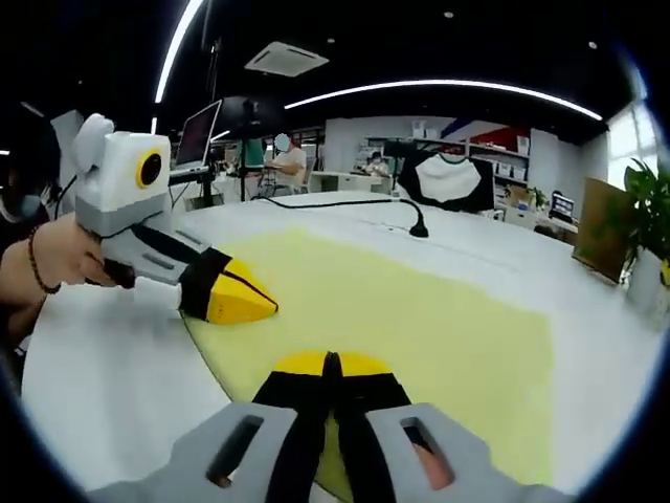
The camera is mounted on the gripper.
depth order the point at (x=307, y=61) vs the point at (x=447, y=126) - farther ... The point at (x=447, y=126).
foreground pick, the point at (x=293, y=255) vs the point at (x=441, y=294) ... The point at (x=441, y=294).
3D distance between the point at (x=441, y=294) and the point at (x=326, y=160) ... 6.9 metres.
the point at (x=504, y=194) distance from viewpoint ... 2.2 metres.
